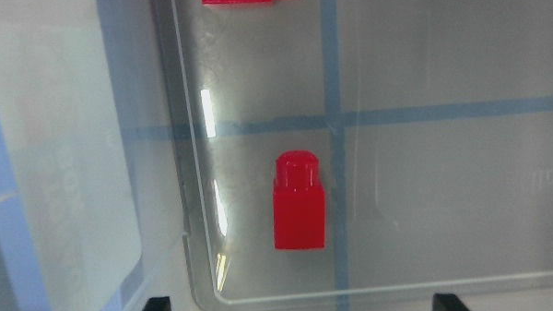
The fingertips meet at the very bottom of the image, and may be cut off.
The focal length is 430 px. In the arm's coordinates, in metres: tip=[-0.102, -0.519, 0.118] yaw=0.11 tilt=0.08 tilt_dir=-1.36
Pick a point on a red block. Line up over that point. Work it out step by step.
Red block: pixel (299, 195)
Where the gripper would land: (286, 217)
Offset right in the picture ≈ 0.007 m
Offset up in the picture ≈ 0.013 m
Picture right, in the arm's axes = (cos(yaw), sin(yaw)) = (cos(0.11), sin(0.11)) = (0.994, 0.110)
Picture up, in the arm's axes = (-sin(yaw), cos(yaw)) = (-0.110, 0.994)
Move = offset right · picture right + offset up · picture up = 0.007 · (0.994, 0.110) + 0.013 · (-0.110, 0.994) = (0.006, 0.014) m
New position = tip + move = (-0.102, -0.519) + (0.006, 0.014) = (-0.096, -0.505) m
Distance to move = √(0.006² + 0.014²) = 0.015 m
Lined up before the move (within 0.02 m)? 0.015 < 0.02, so yes
